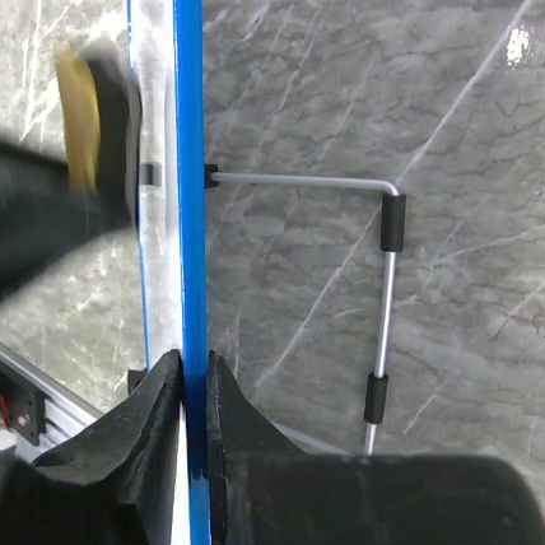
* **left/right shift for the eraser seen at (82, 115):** Left 1.5 inches.
